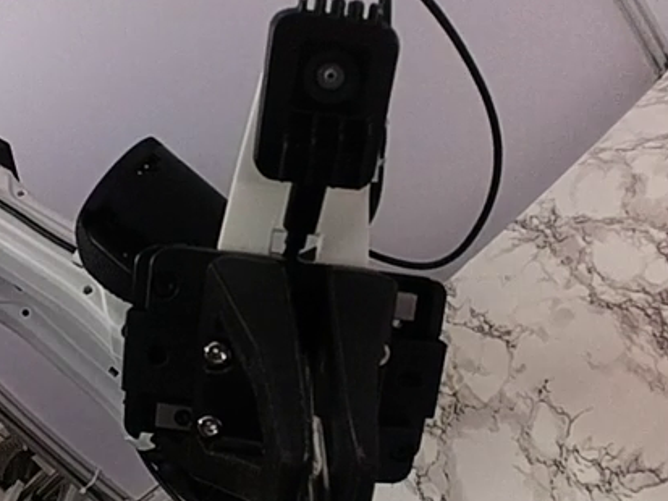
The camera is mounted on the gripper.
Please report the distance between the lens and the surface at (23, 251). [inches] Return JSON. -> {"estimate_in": 12.4}
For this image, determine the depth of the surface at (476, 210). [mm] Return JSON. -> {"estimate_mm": 730}
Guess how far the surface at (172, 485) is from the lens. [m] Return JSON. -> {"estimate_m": 0.449}
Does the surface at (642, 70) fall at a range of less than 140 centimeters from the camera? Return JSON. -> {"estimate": true}
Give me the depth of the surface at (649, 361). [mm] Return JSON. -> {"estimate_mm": 348}
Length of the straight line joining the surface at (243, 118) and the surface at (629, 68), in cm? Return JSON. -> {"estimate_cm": 56.6}
